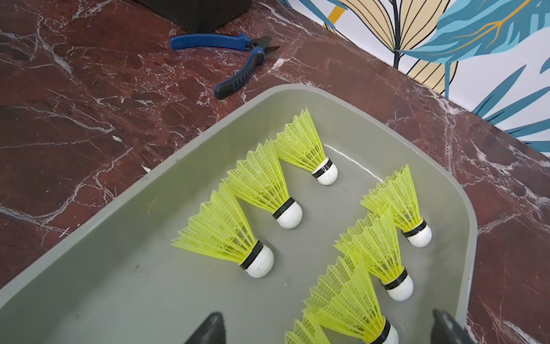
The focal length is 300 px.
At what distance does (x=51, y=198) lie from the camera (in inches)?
11.97

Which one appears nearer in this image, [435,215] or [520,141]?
[435,215]

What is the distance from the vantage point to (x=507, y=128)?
49.3 cm

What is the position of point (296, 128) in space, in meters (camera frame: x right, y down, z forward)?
(0.025, -0.043, 0.319)

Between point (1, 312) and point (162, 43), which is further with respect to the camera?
point (162, 43)

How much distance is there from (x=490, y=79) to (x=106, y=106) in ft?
1.887

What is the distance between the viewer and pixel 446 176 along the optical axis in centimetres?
30.1

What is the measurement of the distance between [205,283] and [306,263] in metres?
0.090

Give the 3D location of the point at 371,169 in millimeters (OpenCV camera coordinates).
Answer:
(121, -3, 360)

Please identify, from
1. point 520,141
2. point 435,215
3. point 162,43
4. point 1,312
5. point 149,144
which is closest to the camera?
point 1,312

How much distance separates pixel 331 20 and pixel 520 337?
549 millimetres

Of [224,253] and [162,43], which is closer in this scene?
[224,253]

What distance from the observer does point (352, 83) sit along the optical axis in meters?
0.472

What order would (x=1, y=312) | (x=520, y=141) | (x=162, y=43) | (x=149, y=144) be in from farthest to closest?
(x=520, y=141) → (x=162, y=43) → (x=149, y=144) → (x=1, y=312)

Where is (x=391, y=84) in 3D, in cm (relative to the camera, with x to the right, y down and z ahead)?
(20.3, -14.0, 48.9)

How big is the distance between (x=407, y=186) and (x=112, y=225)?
25.8 centimetres

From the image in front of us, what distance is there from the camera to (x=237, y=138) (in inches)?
12.62

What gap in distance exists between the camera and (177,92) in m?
0.401

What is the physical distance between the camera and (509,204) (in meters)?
0.375

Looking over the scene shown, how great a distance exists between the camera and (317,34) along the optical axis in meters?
0.540

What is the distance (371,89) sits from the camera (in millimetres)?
473

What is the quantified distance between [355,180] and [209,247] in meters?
0.183

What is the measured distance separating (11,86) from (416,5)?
1.827 feet
